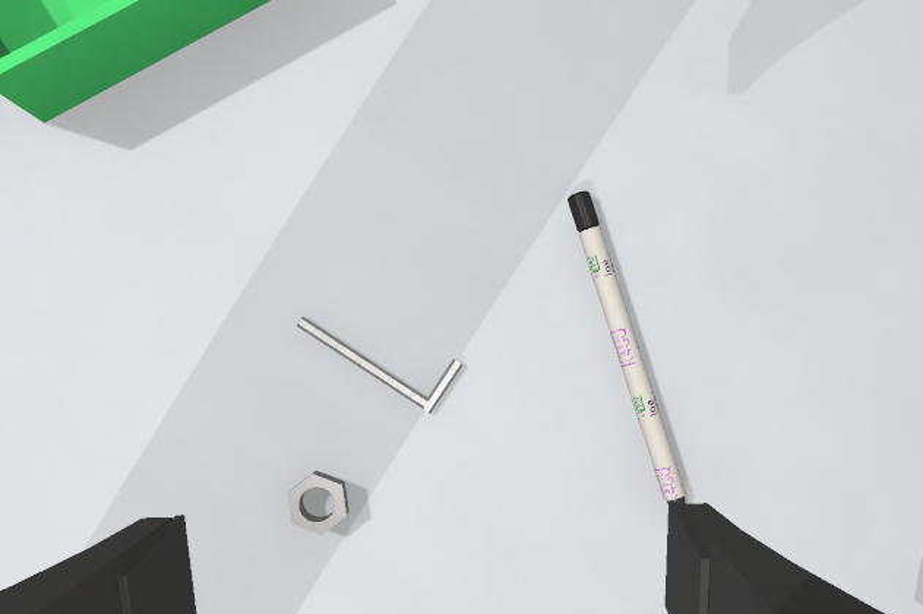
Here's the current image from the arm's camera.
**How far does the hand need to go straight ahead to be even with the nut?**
154 millimeters more.

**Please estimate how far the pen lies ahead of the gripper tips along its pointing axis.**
178 millimeters from the fingertips.

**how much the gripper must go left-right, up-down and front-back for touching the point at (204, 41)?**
It's 91 millimeters to the left, 107 millimeters up and 196 millimeters forward.

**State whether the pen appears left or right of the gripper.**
Easy: right.

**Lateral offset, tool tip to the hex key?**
About 31 millimeters to the left.

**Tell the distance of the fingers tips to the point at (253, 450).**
187 millimeters.

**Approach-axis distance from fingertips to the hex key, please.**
173 millimeters ahead.

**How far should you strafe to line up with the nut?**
For the nut: 56 millimeters to the left.

